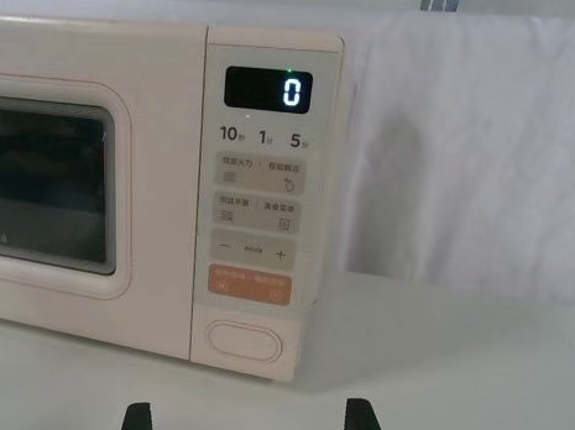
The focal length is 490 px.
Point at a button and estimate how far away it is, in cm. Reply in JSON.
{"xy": [244, 339], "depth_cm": 35.7}
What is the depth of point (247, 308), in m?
0.348
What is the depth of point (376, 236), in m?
0.653
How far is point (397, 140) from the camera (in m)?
0.607
